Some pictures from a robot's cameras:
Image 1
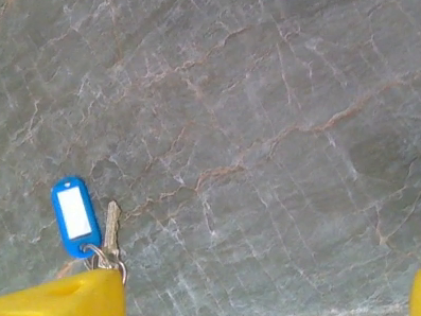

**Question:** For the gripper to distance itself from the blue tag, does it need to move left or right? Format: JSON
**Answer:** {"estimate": "right"}

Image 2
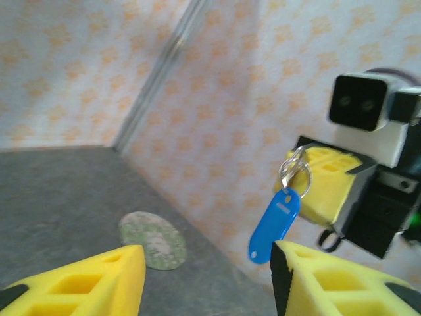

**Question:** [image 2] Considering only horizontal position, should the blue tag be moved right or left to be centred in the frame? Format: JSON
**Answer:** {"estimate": "left"}

